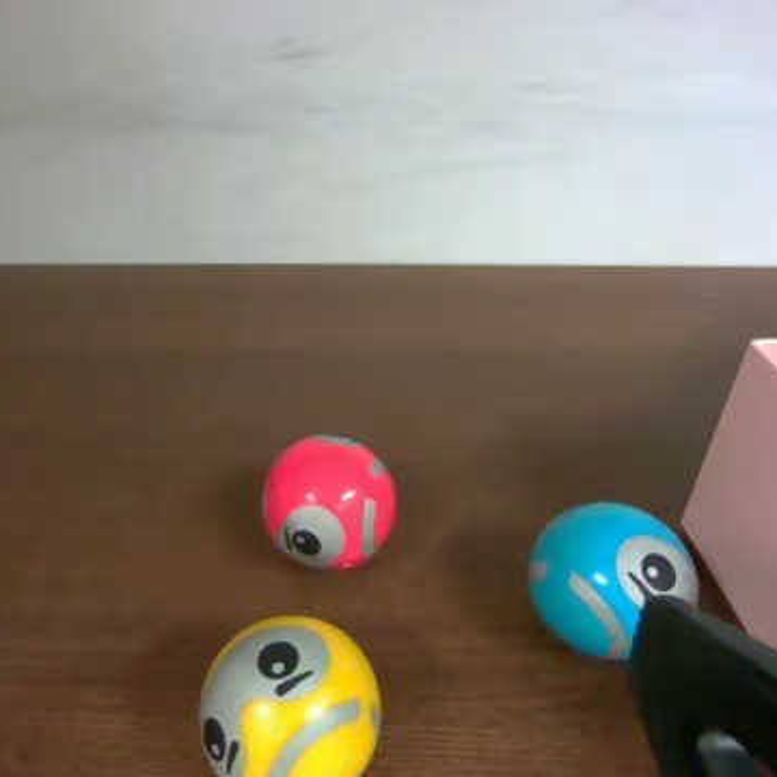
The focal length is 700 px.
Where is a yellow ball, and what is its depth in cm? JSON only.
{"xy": [292, 698], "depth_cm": 20.2}
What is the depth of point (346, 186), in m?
0.583
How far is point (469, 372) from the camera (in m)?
0.464
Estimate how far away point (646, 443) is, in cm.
39.6
